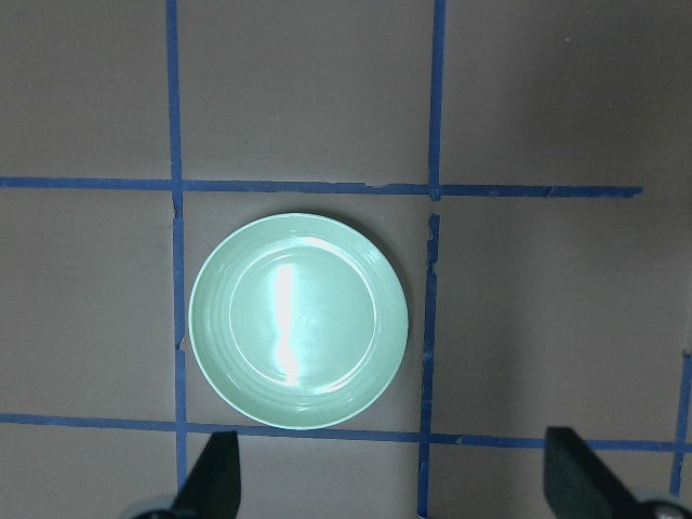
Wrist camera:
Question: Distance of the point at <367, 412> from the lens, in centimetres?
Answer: 49.4

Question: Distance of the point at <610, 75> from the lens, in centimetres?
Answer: 44.2

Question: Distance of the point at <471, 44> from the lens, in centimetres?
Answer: 44.4

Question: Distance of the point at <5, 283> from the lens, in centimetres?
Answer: 49.6

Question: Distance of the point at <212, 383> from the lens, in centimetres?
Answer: 47.7

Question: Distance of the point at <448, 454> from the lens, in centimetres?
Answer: 49.5

